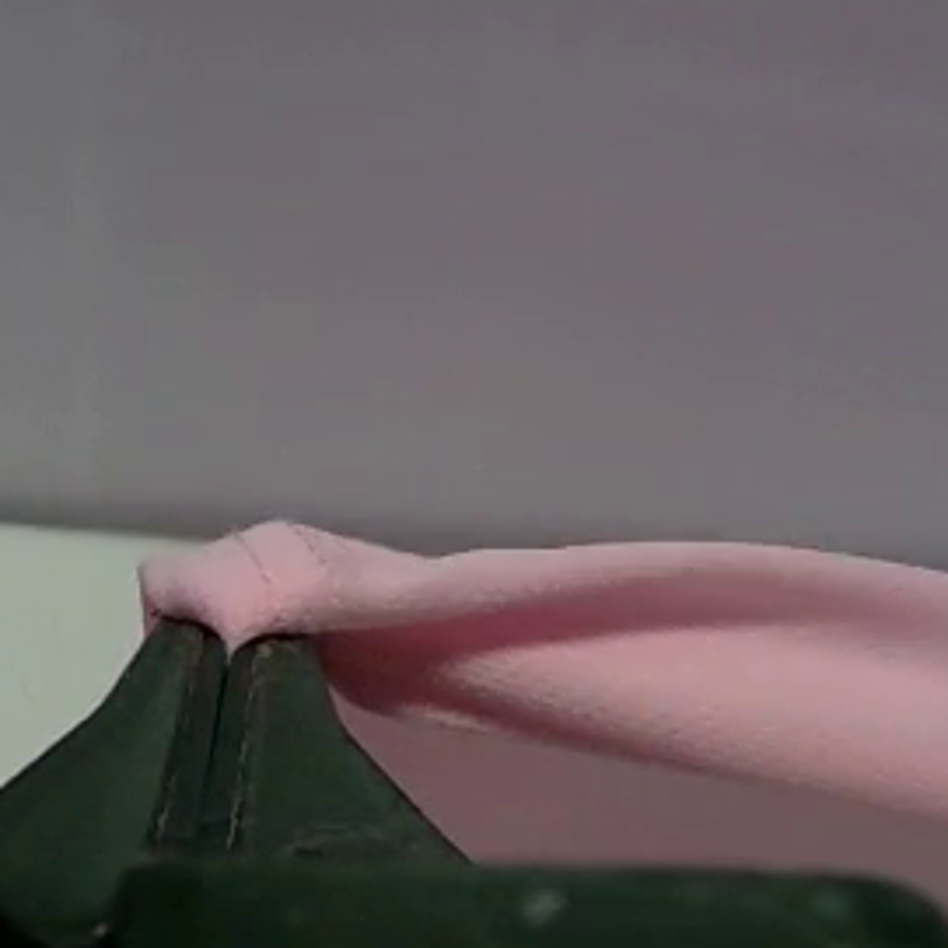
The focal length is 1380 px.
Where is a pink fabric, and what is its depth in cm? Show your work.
Location: (900, 687)
Opposite edges: (780, 783), (824, 556)
Span in pixels = sqrt((824 - 780)^2 + (783 - 556)^2) = 231 px
Real span: about 2.9 cm
Depth = focal length * real span / span in pixels = 1380 * 2.9 / 231 = 17.3 cm
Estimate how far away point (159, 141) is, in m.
0.57
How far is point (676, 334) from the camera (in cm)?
65.1
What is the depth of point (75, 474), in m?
0.72
